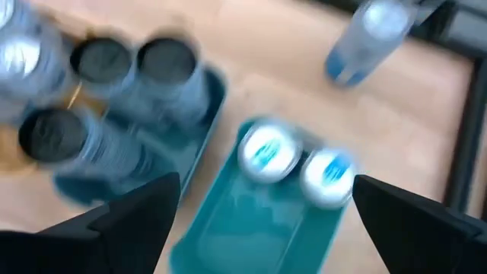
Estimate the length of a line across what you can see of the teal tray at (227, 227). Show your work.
Physical span: about 14.8 cm
Edges: (208, 192), (328, 251)
Span in the image = sqrt((328 - 208)^2 + (251 - 192)^2) = 134 px
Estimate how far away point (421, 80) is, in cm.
38.8
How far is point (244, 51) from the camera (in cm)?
38.9
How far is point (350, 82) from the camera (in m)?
0.368
